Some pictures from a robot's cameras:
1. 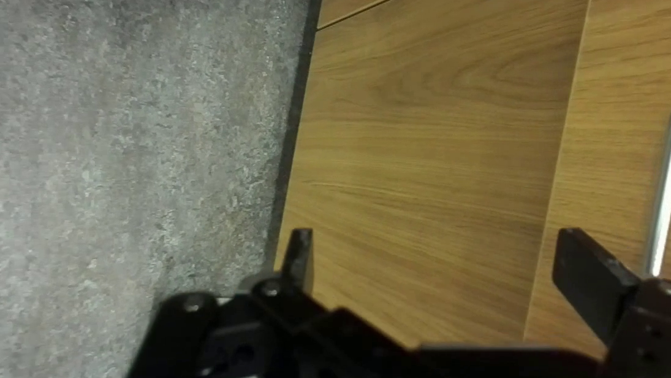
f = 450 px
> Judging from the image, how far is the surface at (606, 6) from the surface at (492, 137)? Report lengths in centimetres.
13.2 centimeters
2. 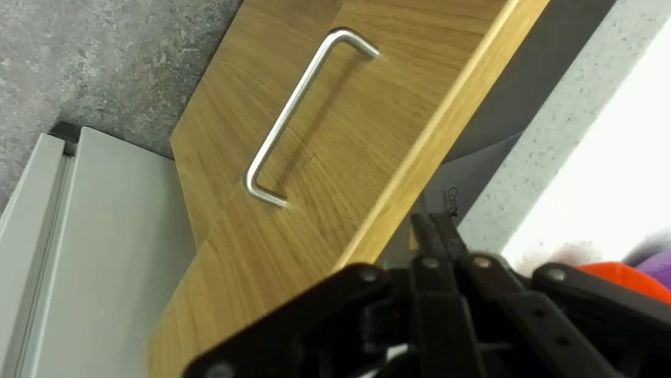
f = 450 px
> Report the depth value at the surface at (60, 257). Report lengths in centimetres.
52.4 centimeters
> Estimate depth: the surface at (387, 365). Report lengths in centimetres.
9.3 centimeters
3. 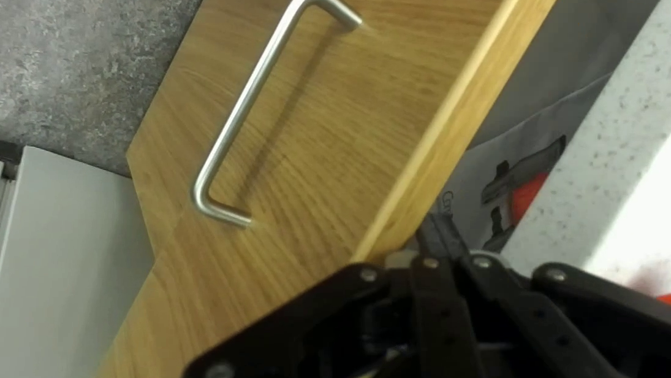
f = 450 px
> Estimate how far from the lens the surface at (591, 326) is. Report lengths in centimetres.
11.0 centimeters
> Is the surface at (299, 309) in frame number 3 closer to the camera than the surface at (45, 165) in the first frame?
yes
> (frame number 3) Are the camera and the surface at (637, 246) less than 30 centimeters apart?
yes
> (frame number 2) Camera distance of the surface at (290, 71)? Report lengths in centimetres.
51.2 centimeters
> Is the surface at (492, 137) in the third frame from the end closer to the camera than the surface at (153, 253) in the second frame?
yes
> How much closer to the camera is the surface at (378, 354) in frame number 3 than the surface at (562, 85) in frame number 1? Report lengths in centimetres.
21.8 centimeters
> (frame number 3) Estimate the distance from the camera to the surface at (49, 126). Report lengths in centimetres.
85.8 centimeters
